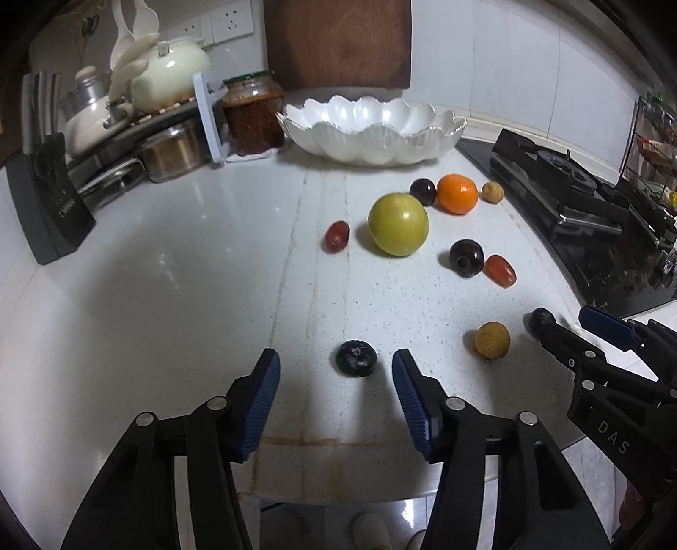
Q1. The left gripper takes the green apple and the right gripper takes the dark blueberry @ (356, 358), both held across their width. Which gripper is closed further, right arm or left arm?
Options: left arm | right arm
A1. right arm

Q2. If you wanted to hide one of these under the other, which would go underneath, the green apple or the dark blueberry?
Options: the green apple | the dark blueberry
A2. the dark blueberry

